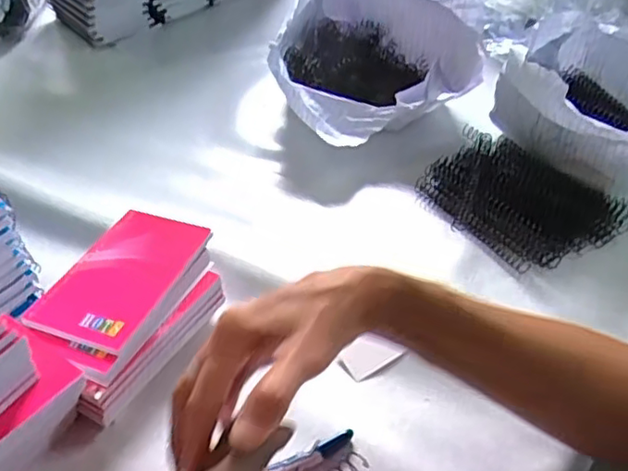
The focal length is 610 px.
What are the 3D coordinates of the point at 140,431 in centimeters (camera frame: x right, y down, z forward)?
(-12.1, 13.7, 43.6)

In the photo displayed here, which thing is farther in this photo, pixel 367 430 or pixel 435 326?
pixel 367 430

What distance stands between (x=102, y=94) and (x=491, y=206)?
577 mm

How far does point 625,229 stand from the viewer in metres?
0.584

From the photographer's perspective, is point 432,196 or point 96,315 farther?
point 432,196

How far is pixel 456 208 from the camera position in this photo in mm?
608

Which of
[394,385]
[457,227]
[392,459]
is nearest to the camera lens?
[392,459]

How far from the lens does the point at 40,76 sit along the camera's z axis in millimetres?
903

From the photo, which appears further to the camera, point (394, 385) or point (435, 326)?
point (394, 385)

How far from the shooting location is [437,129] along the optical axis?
69.6cm

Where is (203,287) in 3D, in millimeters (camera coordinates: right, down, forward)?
(-88, 41, 495)

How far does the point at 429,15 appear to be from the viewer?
2.393ft

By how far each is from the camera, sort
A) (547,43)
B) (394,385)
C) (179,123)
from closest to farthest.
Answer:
(394,385), (547,43), (179,123)

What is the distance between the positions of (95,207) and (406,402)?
0.359m

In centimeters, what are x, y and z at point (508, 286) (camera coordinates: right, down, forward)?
(17.2, 4.5, 53.6)

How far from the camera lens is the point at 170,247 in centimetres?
49.7

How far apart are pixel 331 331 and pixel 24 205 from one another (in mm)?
415

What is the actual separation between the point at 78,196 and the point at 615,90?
1.949 ft

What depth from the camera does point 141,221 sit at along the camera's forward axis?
52.7cm

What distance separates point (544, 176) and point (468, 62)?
0.206 meters

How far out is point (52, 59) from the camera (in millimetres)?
948

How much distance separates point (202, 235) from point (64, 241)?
0.155 m

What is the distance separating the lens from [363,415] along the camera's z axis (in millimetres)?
445
